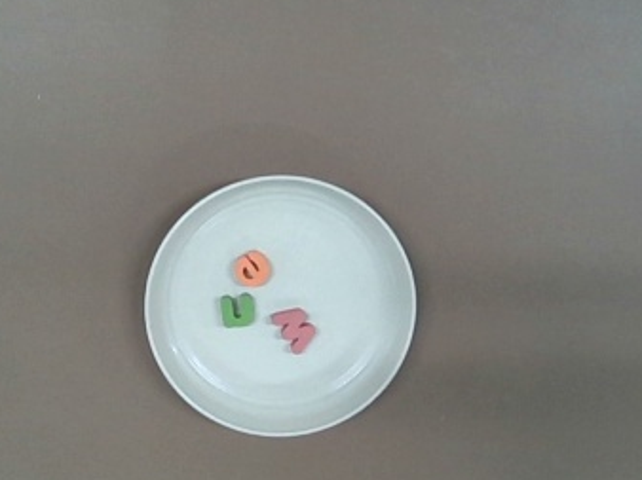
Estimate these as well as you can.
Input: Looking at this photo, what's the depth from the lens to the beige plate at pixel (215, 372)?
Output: approx. 55.9 centimetres
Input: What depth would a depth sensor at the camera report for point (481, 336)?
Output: approx. 58.0 centimetres
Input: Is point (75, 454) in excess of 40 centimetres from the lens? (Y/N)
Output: Y
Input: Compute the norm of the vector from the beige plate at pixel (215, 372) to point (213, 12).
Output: approx. 26.6 centimetres
